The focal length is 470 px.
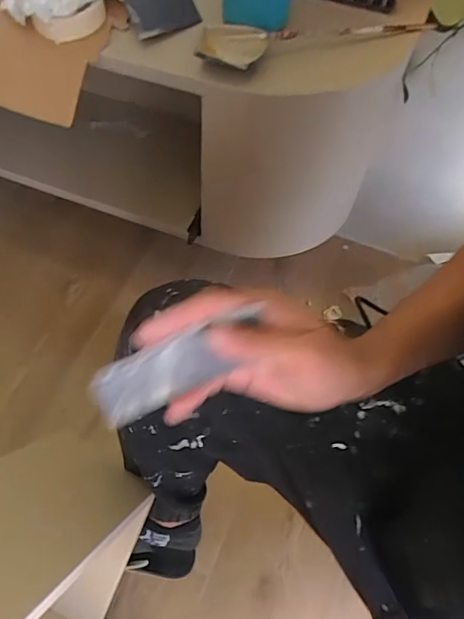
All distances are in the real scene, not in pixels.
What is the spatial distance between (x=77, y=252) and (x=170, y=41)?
2.053 feet

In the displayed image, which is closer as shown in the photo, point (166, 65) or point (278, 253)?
point (166, 65)

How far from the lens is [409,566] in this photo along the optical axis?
41.2 centimetres

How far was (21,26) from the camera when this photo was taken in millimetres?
646

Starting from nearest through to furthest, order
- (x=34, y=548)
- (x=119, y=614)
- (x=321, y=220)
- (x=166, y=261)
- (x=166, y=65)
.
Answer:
(x=34, y=548) → (x=166, y=65) → (x=119, y=614) → (x=321, y=220) → (x=166, y=261)

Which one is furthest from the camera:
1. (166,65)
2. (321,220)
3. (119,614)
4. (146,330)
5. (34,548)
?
(321,220)

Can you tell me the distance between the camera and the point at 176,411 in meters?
0.309

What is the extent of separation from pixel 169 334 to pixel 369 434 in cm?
26.3

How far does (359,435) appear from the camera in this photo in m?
0.450

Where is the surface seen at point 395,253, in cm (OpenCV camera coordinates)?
(36.3, -11.9, 111.1)

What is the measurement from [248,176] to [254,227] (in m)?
0.102

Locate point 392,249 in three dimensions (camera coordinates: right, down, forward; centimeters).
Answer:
(35.2, -12.8, 109.8)

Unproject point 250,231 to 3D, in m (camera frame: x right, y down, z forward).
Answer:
(0.026, -0.116, 0.739)

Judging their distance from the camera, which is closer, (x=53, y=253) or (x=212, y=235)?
(x=212, y=235)

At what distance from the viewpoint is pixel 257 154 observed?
0.624 m

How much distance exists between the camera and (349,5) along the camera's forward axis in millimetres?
702

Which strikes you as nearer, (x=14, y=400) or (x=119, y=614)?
(x=119, y=614)

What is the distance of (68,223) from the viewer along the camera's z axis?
1099mm

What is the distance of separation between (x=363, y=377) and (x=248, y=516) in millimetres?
564

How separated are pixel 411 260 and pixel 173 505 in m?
0.764

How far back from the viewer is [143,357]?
0.275 m

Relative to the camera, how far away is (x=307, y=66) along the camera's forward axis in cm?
62.7

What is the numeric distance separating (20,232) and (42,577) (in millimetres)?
853
